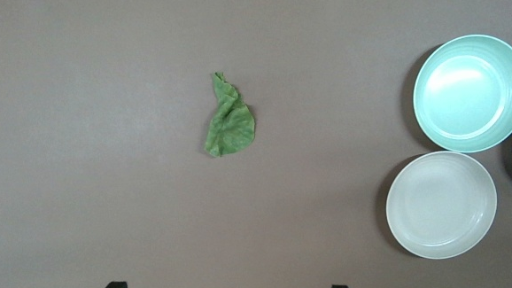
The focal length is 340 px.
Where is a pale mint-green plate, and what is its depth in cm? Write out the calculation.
Position in the image: (472, 88)
Edges: (471, 35), (471, 151)
Size in pixels = 151 − 35 = 116 px
Actual size ≈ 19.6 cm
Distance from the camera = focal length × actual size ÷ size in pixels = 340 × 19.6 ÷ 116 = 57.4 cm
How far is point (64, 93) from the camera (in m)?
0.61
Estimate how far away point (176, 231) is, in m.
0.65
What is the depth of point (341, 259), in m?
0.65
